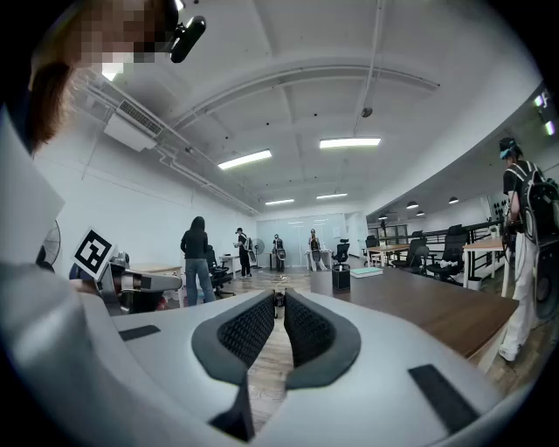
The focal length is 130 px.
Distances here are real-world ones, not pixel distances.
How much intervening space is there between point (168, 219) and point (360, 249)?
717.1 cm

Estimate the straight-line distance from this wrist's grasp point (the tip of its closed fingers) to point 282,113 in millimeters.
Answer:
3264

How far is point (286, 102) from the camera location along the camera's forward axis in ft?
6.583

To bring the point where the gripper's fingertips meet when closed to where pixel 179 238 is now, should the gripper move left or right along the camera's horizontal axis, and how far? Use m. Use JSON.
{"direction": "left", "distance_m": 2.471}

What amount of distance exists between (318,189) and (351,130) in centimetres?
349.2

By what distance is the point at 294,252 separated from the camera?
5.963 metres

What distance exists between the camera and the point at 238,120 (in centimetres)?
238.4

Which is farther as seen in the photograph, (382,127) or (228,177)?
(228,177)

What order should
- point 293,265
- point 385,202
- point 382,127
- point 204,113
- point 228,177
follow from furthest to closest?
point 293,265 > point 228,177 > point 385,202 > point 382,127 > point 204,113

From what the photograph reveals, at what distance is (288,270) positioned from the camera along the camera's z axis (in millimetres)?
5253

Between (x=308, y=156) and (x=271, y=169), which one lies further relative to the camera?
(x=271, y=169)

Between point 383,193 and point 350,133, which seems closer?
point 350,133

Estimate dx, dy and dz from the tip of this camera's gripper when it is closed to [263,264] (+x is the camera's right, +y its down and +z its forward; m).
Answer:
(-0.742, 1.946, 6.020)

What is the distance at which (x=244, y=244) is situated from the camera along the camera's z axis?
4175mm

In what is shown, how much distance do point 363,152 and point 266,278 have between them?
16.626 feet

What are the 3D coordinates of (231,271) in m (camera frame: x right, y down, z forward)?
(-1.664, 1.721, 4.359)

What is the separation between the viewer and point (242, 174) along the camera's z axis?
4734mm

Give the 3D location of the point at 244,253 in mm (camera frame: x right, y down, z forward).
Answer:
(-1148, 1000, 4203)

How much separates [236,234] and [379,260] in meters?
5.642

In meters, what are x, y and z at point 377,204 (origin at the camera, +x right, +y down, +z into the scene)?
(3.718, -0.703, 4.262)

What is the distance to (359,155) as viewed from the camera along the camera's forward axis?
143.63 inches

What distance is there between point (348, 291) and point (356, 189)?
20.698ft

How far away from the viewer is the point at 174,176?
2.768 m

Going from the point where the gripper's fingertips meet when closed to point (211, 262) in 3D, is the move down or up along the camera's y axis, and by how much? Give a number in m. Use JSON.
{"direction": "down", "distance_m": 1.108}

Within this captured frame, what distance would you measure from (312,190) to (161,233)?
597.1cm

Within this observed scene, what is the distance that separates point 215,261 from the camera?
12.246 ft

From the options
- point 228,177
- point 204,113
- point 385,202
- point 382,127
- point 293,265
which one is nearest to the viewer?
point 204,113
